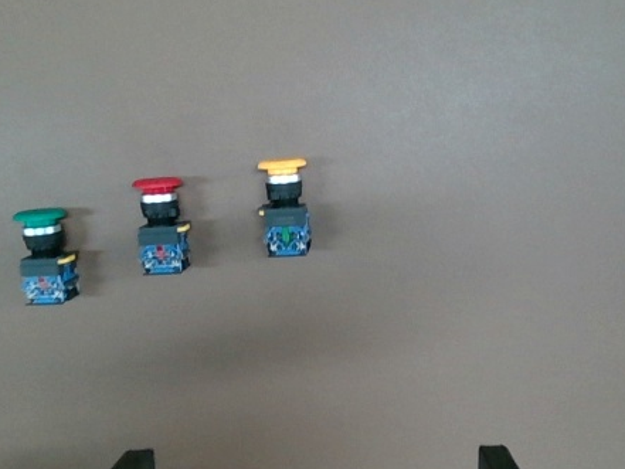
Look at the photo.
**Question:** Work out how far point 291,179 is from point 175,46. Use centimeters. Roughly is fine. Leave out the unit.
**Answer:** 14

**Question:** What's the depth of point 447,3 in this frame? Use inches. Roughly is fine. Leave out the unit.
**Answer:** 17

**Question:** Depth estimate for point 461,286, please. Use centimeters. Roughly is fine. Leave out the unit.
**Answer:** 47

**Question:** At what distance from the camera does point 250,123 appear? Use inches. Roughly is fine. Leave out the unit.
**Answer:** 18

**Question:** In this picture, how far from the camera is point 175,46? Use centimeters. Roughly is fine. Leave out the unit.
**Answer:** 46

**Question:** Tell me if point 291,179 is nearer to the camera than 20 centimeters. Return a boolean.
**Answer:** false

